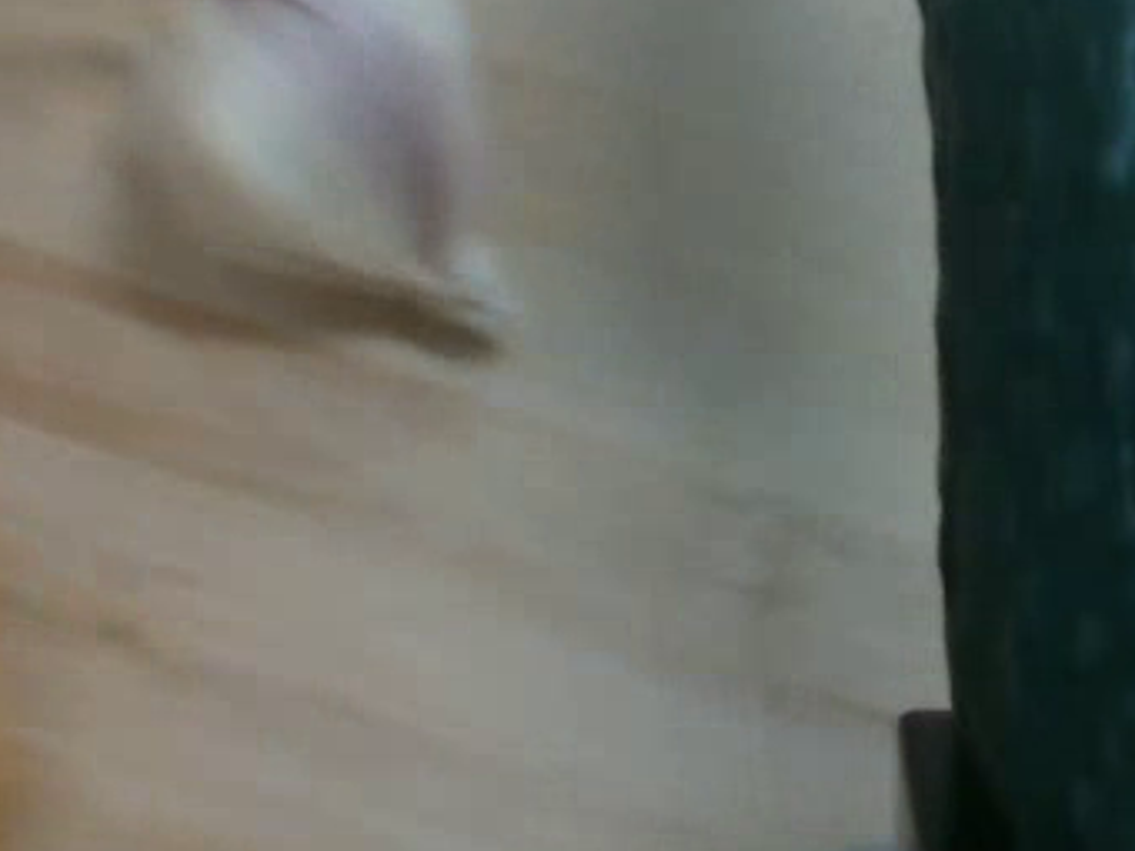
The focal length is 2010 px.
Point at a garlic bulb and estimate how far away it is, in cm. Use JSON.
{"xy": [305, 111], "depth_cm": 24.8}
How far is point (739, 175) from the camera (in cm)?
28.7
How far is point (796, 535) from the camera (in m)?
0.285
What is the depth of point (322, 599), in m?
0.287
